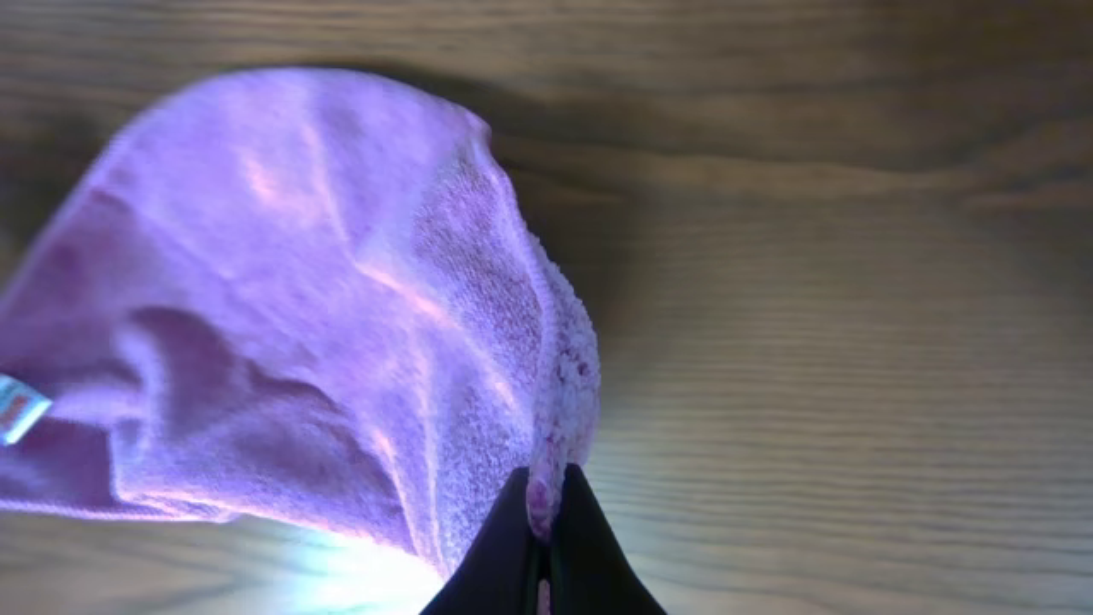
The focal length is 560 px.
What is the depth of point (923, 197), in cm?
22.7
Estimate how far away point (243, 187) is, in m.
0.243
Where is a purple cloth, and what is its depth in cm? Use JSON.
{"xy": [298, 327], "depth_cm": 24.4}
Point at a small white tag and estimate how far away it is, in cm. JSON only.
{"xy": [31, 400], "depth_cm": 24.1}
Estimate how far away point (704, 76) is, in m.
0.236
